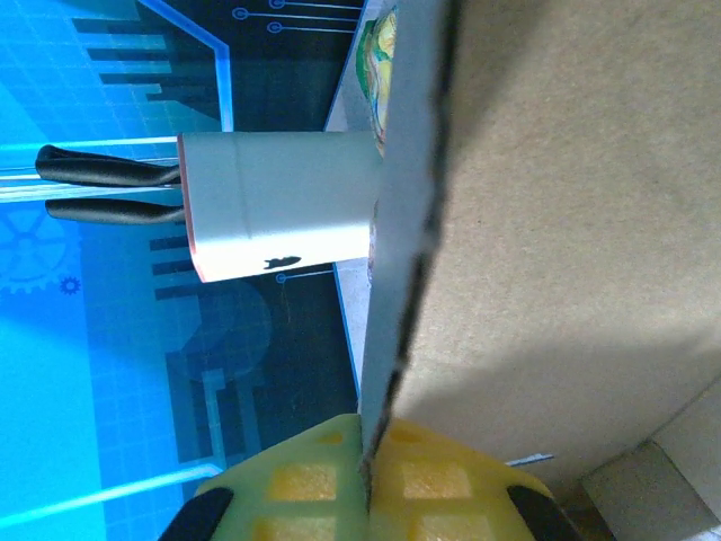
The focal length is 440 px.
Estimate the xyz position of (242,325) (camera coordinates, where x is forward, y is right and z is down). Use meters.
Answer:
(0.754, -0.204, 0.086)

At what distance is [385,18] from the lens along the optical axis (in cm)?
31.3

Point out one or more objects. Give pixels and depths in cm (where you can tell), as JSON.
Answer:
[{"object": "cardboard panel", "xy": [563, 227]}, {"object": "knife block", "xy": [282, 210], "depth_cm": 41.5}]

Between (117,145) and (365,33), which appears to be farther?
(117,145)

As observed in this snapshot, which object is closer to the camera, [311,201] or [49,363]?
[311,201]

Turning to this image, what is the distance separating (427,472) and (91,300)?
2.539 ft

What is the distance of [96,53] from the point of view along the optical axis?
50.1 centimetres

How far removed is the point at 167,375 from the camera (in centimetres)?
70.8

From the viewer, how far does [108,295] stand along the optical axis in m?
0.711

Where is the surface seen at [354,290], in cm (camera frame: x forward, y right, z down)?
(66.5, -1.2, 2.3)

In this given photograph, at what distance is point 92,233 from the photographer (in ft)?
2.376

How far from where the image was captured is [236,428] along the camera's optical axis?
71.8 cm

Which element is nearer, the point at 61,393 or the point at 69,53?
the point at 69,53

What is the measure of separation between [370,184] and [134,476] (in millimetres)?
580

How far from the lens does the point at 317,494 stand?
0.216 feet

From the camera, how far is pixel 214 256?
15.97 inches

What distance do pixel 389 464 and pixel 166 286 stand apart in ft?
2.440

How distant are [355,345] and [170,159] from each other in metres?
0.437
